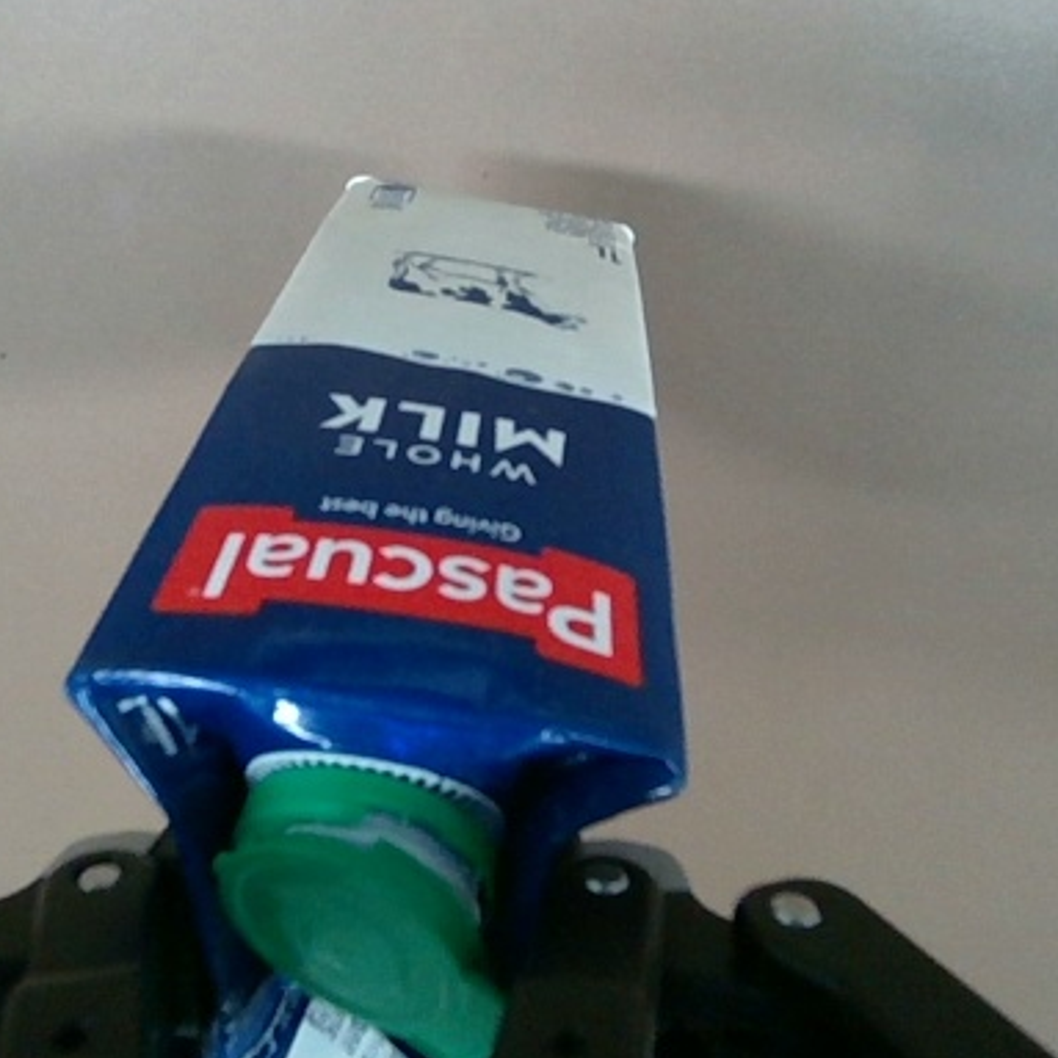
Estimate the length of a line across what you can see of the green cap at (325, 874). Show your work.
Actual span ≈ 2.8 cm
Edge pixels: (236, 837), (481, 940)
Span in the image = √((481 - 236)² + (940 - 837)²) = 266 px
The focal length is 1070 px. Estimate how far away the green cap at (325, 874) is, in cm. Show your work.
Distance from the camera = focal length × actual span / span in the image = 1070 × 2.8 / 266 = 11.3 cm
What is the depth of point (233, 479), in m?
0.136
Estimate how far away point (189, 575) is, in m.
0.120
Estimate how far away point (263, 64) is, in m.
0.381
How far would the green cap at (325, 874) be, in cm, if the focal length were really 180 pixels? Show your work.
Distance from the camera = focal length × actual span / span in the image = 180 × 2.8 / 266 = 1.9 cm
